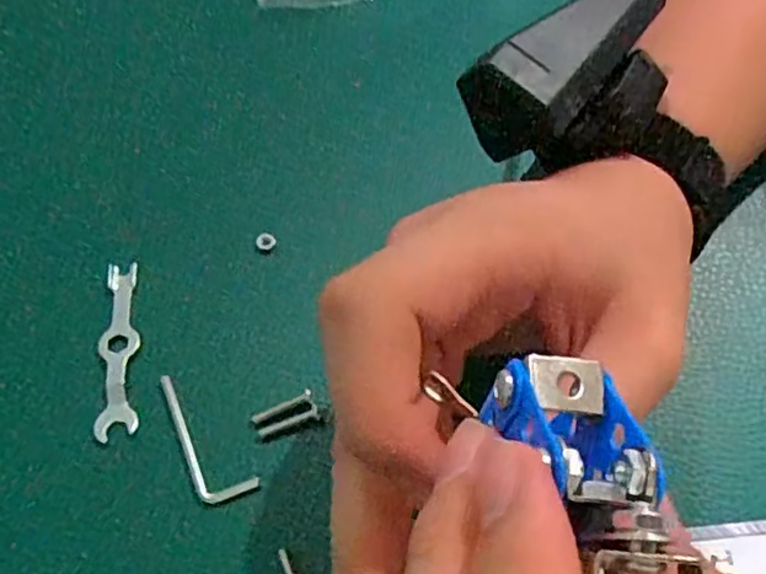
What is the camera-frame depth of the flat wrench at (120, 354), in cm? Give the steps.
Opposite edges: (111, 264), (106, 444)
True size across the line of sight: about 6.3 cm
Size in the image = sqrt((111 - 106)^2 + (444 - 264)^2) = 180 px
Focal length: about 740 px
Distance = focal length * true size / size in the image = 740 * 6.3 / 180 = 25.9 cm
